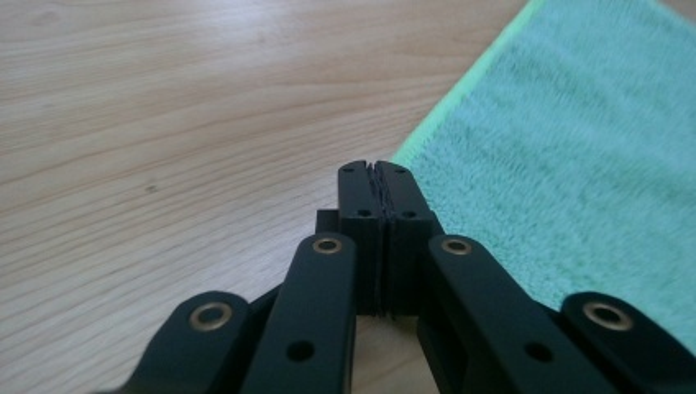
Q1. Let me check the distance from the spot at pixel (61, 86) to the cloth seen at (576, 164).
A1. approx. 0.205 m

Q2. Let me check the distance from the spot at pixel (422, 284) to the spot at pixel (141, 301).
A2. approx. 0.079 m

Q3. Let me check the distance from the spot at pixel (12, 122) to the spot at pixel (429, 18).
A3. approx. 0.178 m

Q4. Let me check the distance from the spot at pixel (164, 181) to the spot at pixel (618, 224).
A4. approx. 0.170 m

